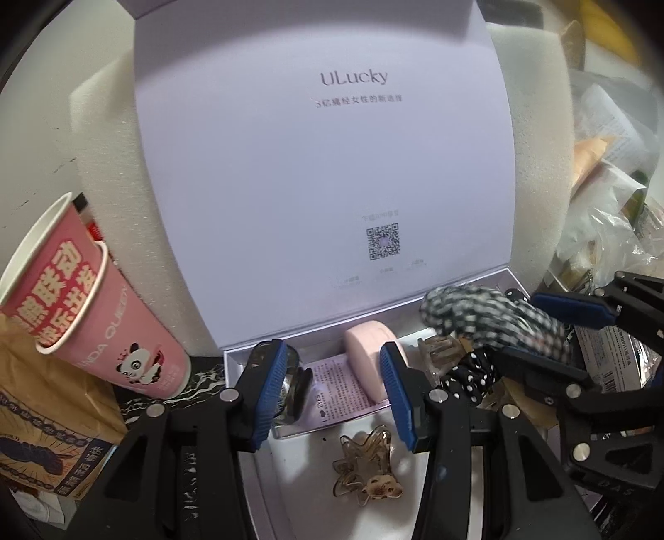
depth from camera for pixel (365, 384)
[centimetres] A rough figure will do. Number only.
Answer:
15
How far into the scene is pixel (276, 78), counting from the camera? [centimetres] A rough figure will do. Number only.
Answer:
9
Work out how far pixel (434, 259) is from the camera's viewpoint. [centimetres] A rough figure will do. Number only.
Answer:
15
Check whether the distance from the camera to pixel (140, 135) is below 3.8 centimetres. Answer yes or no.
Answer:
No
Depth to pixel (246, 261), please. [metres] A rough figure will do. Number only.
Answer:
0.13
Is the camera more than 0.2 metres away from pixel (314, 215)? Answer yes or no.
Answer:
No
